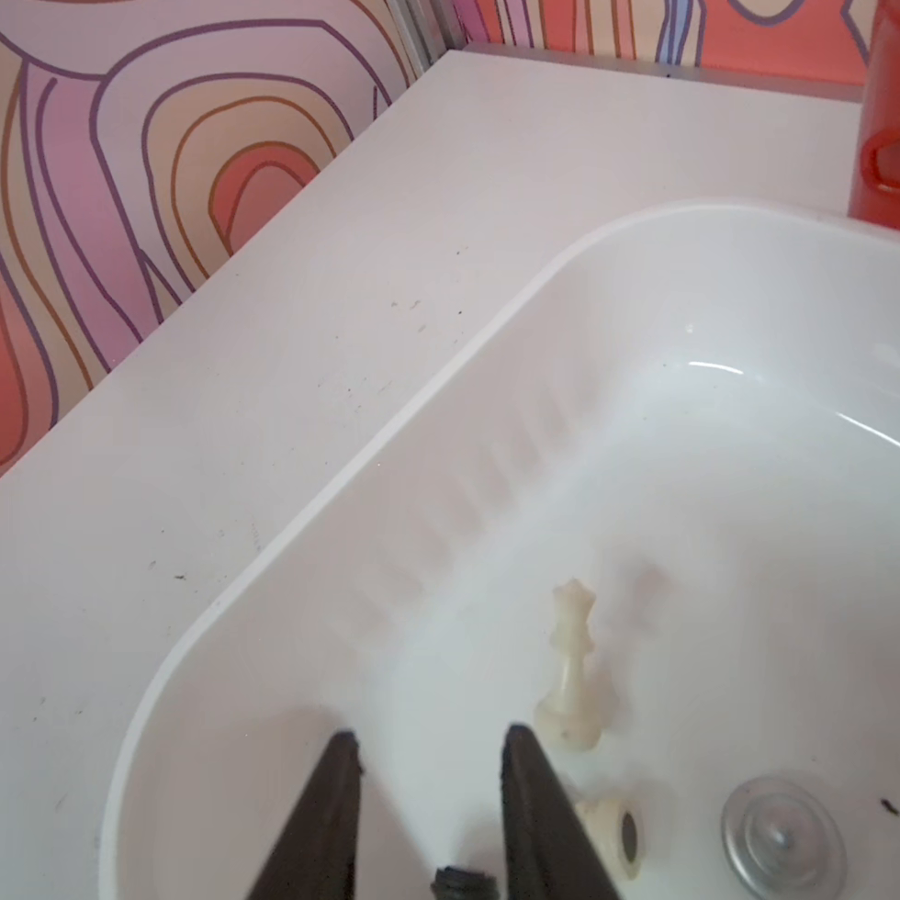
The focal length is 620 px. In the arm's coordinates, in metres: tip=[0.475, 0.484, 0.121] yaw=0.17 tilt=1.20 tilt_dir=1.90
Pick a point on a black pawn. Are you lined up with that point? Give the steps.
Black pawn: pixel (467, 894)
Going straight down, the gripper lands at: (575, 852)
Offset right in the image ≈ -0.028 m
Offset up in the image ≈ -0.008 m
Image right, in the arm's axes = (cos(yaw), sin(yaw)) = (cos(0.17), sin(0.17)) = (0.986, 0.169)
Image up, in the arm's axes = (-sin(yaw), cos(yaw)) = (-0.169, 0.986)
Move = offset right × image right + offset up × image up = -0.028 × (0.986, 0.169) + (-0.008) × (-0.169, 0.986) = (-0.026, -0.013) m
New position = tip + move = (0.475, 0.484) + (-0.026, -0.013) = (0.449, 0.471) m
Length of the move = √((-0.026)² + (-0.013)²) = 0.029 m
Lined up (within 0.02 m)? 0.029 ≥ 0.02, so no
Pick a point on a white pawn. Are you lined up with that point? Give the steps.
White pawn: pixel (566, 717)
Going straight down, the gripper lands at: (575, 852)
Offset right in the image ≈ 0.002 m
Offset up in the image ≈ 0.031 m
Image right, in the arm's axes = (cos(yaw), sin(yaw)) = (cos(0.17), sin(0.17)) = (0.986, 0.169)
Image up, in the arm's axes = (-sin(yaw), cos(yaw)) = (-0.169, 0.986)
Move = offset right × image right + offset up × image up = 0.002 × (0.986, 0.169) + 0.031 × (-0.169, 0.986) = (-0.003, 0.031) m
New position = tip + move = (0.475, 0.484) + (-0.003, 0.031) = (0.472, 0.515) m
Length of the move = √((-0.003)² + 0.031²) = 0.031 m
Lined up (within 0.02 m)? 0.031 ≥ 0.02, so no
